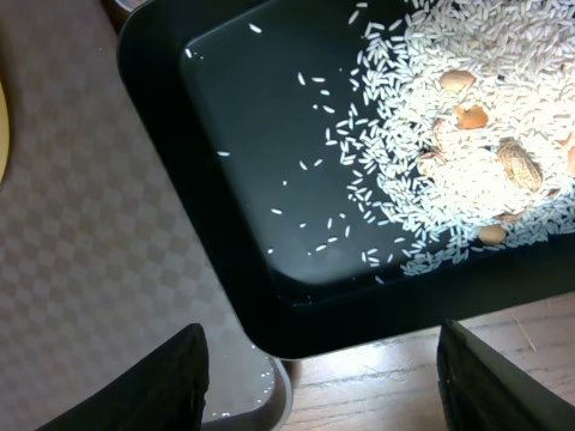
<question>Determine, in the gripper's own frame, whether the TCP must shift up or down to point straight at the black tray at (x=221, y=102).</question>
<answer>up</answer>
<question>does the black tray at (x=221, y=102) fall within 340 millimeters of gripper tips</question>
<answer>yes</answer>
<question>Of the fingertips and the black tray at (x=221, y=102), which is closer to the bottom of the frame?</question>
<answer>the fingertips</answer>
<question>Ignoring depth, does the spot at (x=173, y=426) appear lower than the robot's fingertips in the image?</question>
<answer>yes</answer>
